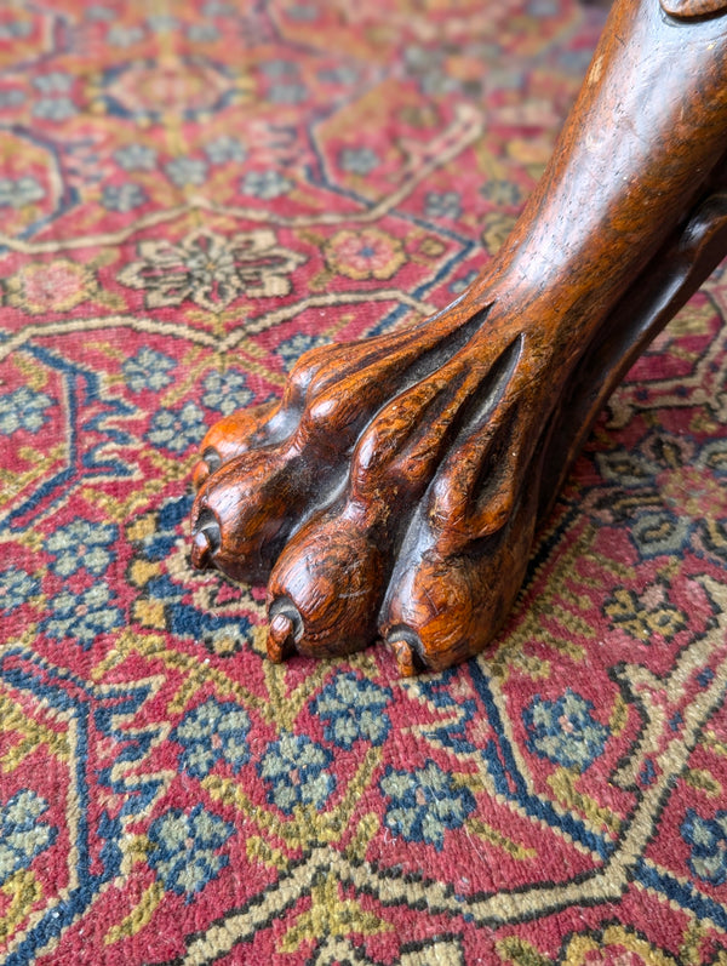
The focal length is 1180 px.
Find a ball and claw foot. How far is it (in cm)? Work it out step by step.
Pixel: (384, 492)
Endpoints: (268, 609), (541, 347)
Apparent size = sqrt((541 - 268)^2 + (609 - 347)^2) = 378 px
Real size: about 10.5 cm
Depth = focal length * real size / apparent size = 1180 * 10.5 / 378 = 32.8 cm
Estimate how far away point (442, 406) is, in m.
0.325
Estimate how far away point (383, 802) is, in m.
0.307
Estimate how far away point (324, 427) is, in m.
0.328
